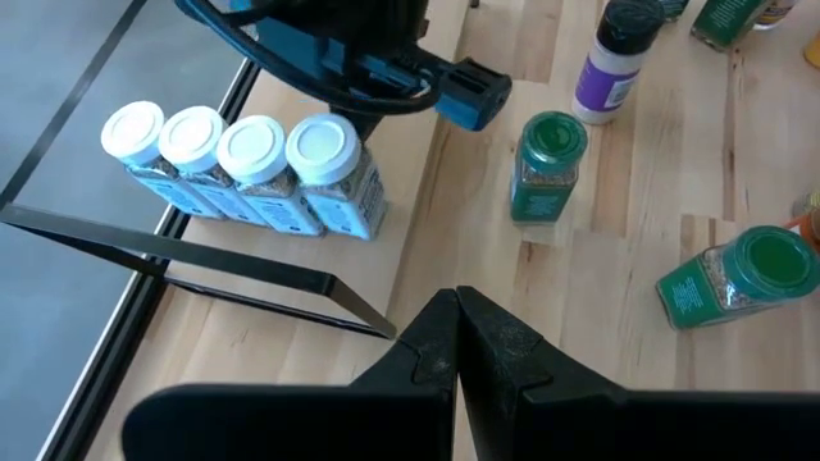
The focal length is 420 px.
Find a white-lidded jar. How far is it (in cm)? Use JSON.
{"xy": [130, 136], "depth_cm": 27.4}
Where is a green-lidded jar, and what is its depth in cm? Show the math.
Location: (554, 141)
Edges: (515, 161), (577, 178)
Apparent size = √((577 - 515)² + (178 - 161)²) = 64 px
Physical size ≈ 4.6 cm
Distance from the camera = focal length × physical size / apparent size = 420 × 4.6 / 64 = 30.2 cm
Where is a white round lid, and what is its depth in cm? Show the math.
Location: (323, 140)
Edges: (290, 162), (356, 136)
Apparent size = √((356 - 290)² + (162 - 136)²) = 71 px
Physical size ≈ 4.3 cm
Distance from the camera = focal length × physical size / apparent size = 420 × 4.3 / 71 = 25.4 cm
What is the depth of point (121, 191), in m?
1.471
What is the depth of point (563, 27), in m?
0.463
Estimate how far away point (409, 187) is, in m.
0.356
